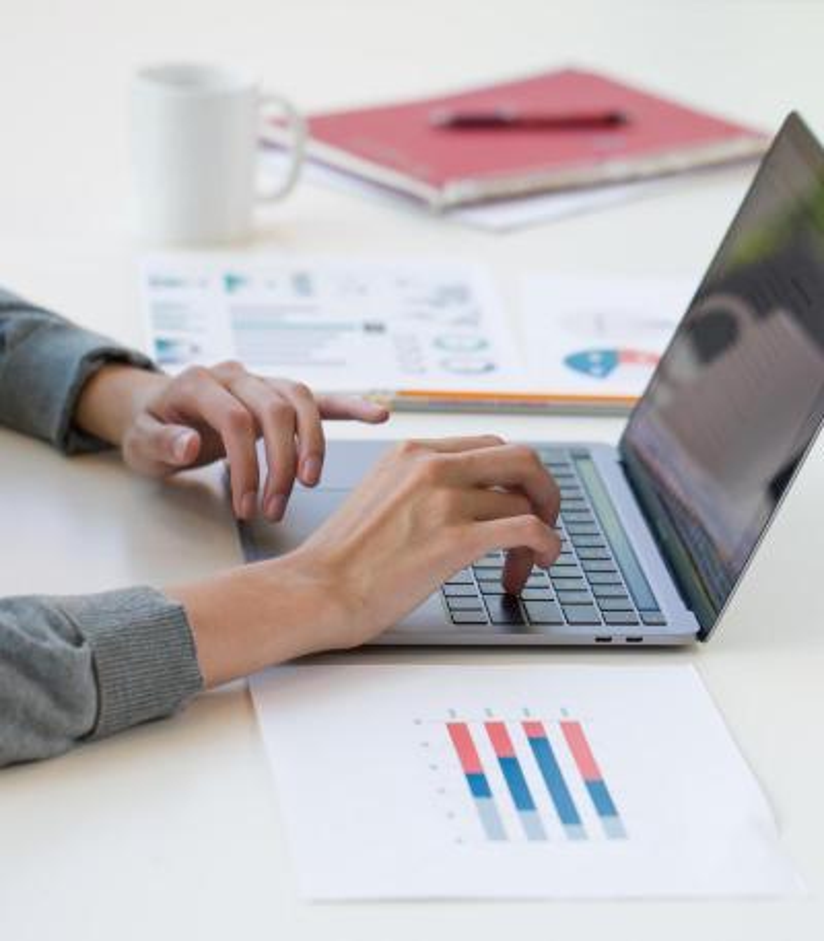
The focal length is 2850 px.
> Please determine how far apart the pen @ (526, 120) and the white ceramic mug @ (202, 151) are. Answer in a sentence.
The white ceramic mug @ (202, 151) lies at a distance from the pen @ (526, 120) of about 0.29 m.
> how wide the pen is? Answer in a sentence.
Width-wise, the pen comes in at 0.01 m.
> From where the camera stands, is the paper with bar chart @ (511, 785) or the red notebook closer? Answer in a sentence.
When the paper with bar chart @ (511, 785) and the red notebook are compared by distance to the camera, the closer is the paper with bar chart.
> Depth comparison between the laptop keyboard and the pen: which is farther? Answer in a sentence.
In this photo, of the laptop keyboard and the pen, the more distant one is the pen.
